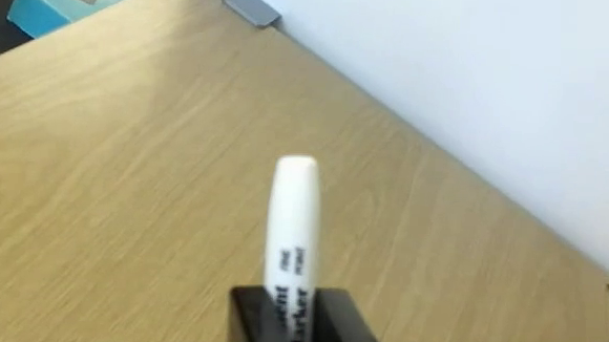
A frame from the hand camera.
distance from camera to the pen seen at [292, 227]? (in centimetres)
Around 16.4 centimetres.
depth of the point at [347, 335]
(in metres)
Around 0.147 metres.
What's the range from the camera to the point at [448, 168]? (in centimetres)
Around 87.2 centimetres.
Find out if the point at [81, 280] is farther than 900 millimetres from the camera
No.
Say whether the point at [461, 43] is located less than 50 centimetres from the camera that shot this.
No.
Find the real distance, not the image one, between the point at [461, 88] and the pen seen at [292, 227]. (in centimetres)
Around 74.7 centimetres.
